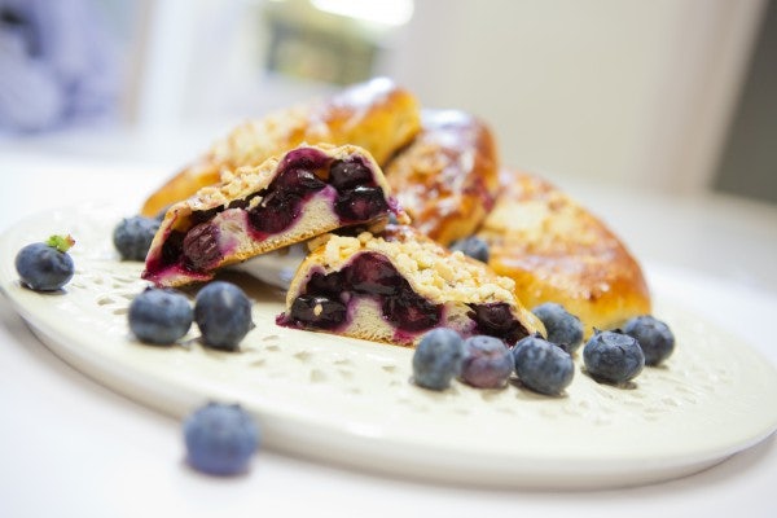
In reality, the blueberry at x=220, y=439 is 14 millimetres wide.
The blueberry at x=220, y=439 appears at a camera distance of 233 millimetres.
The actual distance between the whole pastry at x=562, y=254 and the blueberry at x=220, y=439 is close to 172 millimetres.
